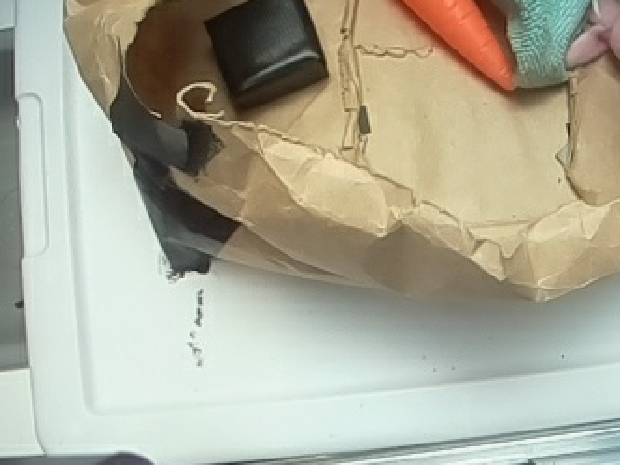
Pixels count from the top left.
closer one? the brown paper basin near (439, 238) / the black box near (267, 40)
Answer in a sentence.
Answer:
Of the black box near (267, 40) and the brown paper basin near (439, 238), the one nearer the lens is the brown paper basin.
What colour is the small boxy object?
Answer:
Black
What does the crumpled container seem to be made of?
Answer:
Brown paper
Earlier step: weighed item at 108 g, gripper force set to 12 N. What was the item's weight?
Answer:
108 g
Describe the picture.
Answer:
A crumpled brown paper container with a black box, an orange carrot-like item and a teal cloth-like item in it sits on a white surface.
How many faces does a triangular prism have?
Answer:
A triangular prism has five faces.
